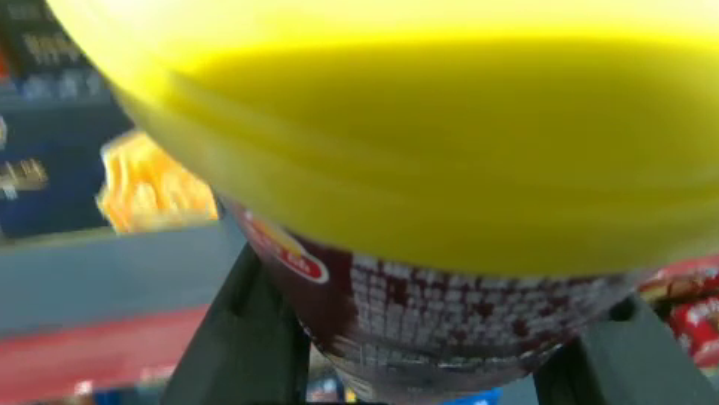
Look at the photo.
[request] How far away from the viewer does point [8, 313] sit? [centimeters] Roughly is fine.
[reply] Relative to the camera, point [8, 313] sits at a depth of 29 centimeters.
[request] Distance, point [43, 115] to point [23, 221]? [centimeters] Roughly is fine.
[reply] The real-world distance between point [43, 115] and point [23, 221] is approximately 8 centimeters.
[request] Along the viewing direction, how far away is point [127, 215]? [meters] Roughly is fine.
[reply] From where the picture was taken, point [127, 215] is about 0.32 meters away.
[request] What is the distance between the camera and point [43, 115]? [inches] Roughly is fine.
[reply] Point [43, 115] is at a depth of 11 inches.
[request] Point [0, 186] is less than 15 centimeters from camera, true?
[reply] no
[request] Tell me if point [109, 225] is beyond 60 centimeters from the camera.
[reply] no
